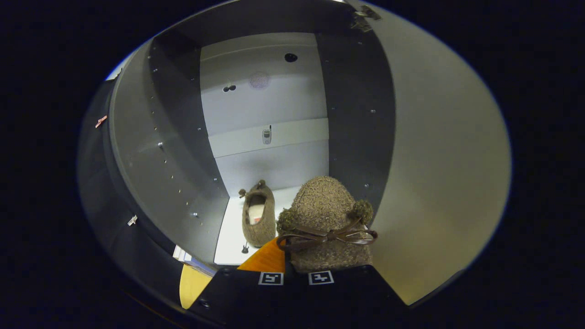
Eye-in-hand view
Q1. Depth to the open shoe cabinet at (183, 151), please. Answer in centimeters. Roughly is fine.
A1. Its depth is about 23 centimetres.

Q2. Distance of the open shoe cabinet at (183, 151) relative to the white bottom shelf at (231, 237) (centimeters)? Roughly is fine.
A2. My estimate is 23 centimetres.

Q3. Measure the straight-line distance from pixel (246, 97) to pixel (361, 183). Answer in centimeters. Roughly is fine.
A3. Best guess: 37 centimetres.

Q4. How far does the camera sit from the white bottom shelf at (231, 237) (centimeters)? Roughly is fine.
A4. Roughly 28 centimetres from the viewpoint.

